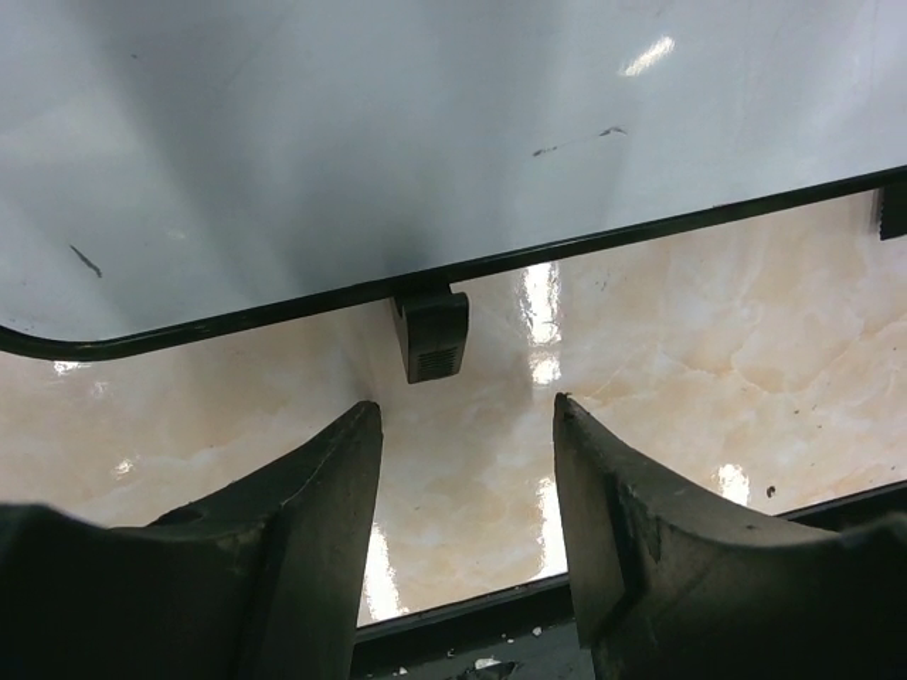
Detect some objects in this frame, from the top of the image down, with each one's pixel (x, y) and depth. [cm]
- white board: [163, 162]; 11.8 cm
- black plastic clip: [431, 325]; 12.6 cm

